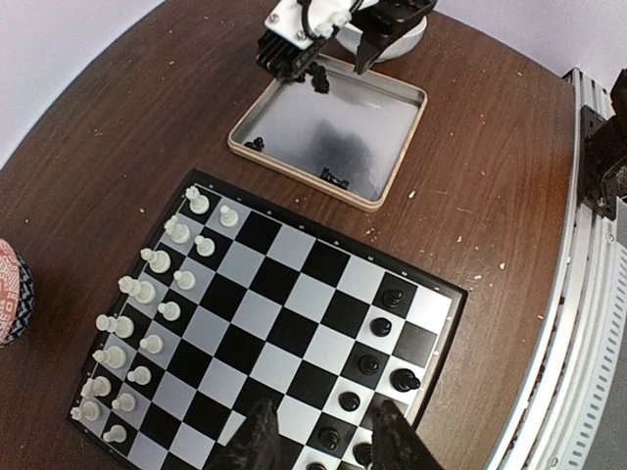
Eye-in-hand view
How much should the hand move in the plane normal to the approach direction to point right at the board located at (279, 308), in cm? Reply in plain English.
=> The in-plane displacement from the gripper axis to the board located at (279, 308) amounts to 3.7 centimeters to the left and 6.7 centimeters down.
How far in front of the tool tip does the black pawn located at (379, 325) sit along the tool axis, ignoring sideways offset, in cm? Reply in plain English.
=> To be level with the black pawn located at (379, 325), the gripper must still advance 14.3 centimeters.
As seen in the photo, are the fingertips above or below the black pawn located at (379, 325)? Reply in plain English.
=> In the photo, the fingertips are below the black pawn located at (379, 325).
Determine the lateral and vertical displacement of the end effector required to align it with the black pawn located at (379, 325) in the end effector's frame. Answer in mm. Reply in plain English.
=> To line the gripper up with the black pawn located at (379, 325) in its own frame, it should move 43 millimeters to the right and 77 millimeters down.
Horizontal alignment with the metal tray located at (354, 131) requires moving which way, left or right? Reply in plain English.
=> Aligning the TCP with the metal tray located at (354, 131) requires a shift to the right.
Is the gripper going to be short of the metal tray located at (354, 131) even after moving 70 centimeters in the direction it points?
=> no
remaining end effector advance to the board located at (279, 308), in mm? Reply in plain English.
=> Moving straight along its axis, the tool tip reaches the level of the board located at (279, 308) after 152 millimeters.
